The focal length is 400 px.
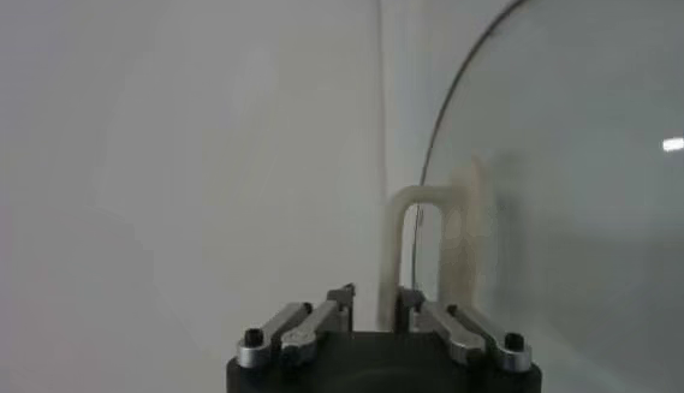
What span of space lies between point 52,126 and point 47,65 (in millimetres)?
74

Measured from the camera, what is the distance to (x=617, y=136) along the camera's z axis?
5.99 inches

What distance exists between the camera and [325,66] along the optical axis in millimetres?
510

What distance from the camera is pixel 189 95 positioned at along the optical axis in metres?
0.49

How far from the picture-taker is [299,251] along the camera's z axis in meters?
0.49

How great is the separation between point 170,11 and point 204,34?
0.05 metres

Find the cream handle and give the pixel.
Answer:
[421, 245]

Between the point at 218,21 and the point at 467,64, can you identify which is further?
the point at 218,21

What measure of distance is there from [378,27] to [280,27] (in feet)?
0.41

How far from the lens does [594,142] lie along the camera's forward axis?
164 millimetres

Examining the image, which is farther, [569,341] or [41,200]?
[41,200]

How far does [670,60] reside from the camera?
0.13 metres

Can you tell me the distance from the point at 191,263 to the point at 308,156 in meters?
0.19

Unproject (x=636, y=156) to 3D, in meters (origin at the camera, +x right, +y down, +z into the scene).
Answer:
(0.112, -0.015, 0.144)

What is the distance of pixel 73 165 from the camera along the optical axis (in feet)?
1.56

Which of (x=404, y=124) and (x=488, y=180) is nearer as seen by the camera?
(x=488, y=180)

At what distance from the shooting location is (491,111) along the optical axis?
0.24 m

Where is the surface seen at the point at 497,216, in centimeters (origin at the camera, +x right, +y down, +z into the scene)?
(9.6, 1.3, 24.1)
